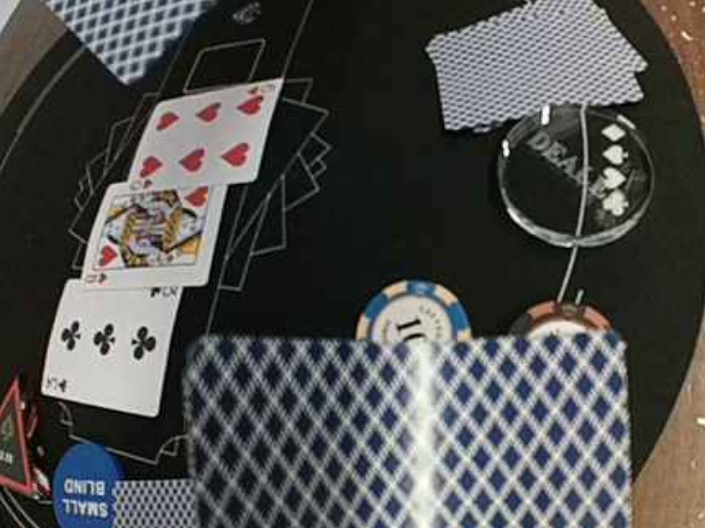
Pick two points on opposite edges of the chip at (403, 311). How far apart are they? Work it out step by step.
Physical size ~ 3.5 cm
Endpoints: (366, 311), (463, 311)
Size in pixels = 463 - 366 = 97 px
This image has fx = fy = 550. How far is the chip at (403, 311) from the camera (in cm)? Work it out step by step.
Depth = focal length * physical size / size in pixels = 550 * 3.5 / 97 = 19.8 cm
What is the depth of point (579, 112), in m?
0.209
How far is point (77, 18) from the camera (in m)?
0.097
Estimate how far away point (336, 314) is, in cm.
20.8
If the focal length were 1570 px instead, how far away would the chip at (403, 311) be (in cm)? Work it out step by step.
Depth = focal length * physical size / size in pixels = 1570 * 3.5 / 97 = 56.6 cm
